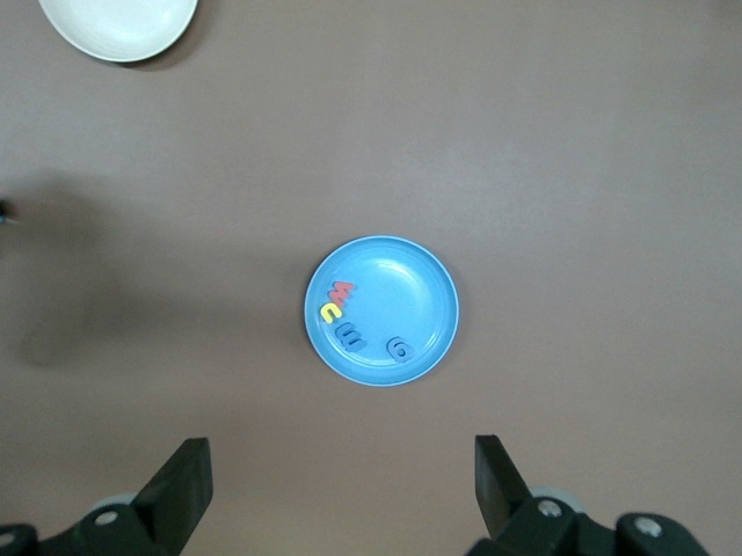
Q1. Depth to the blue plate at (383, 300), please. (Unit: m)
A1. Depth: 0.592 m.

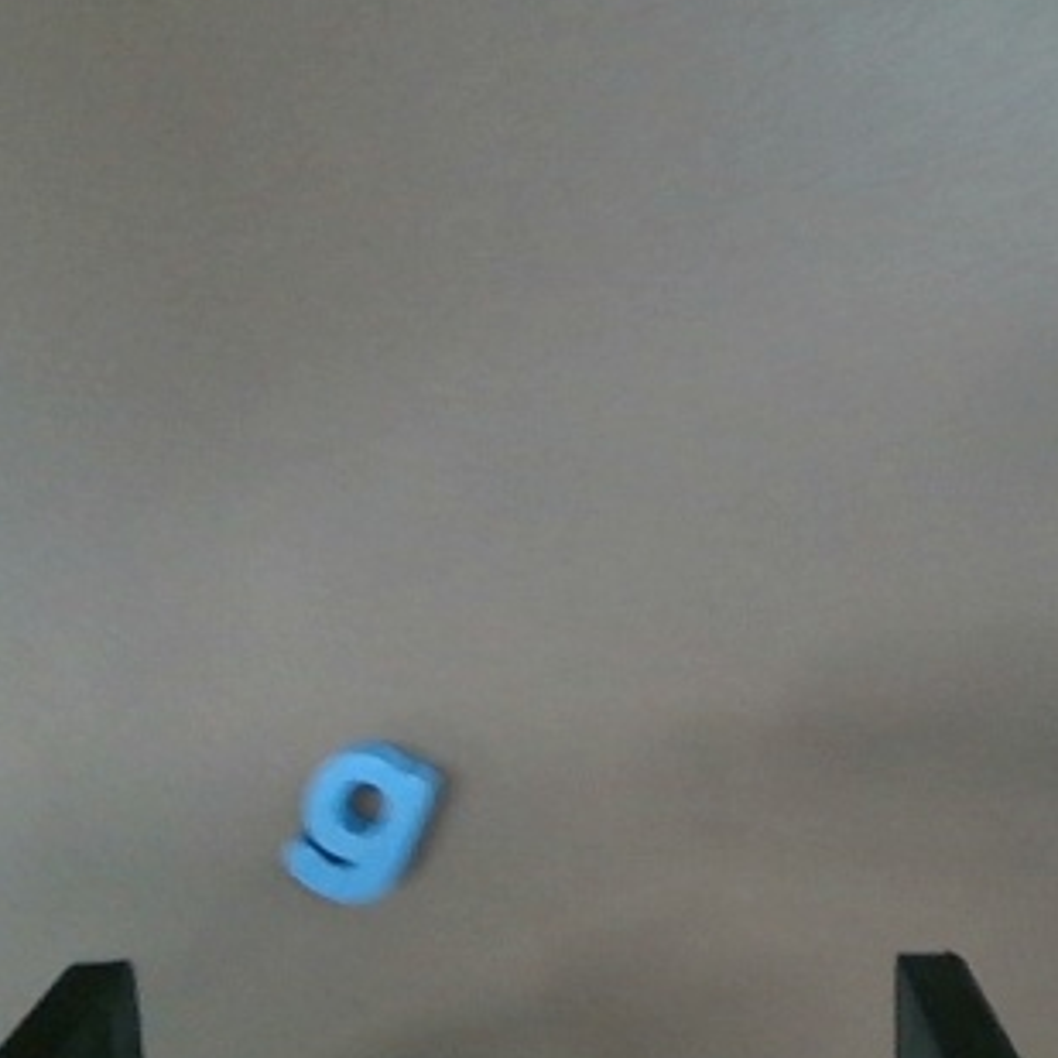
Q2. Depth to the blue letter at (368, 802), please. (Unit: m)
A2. Depth: 0.279 m.

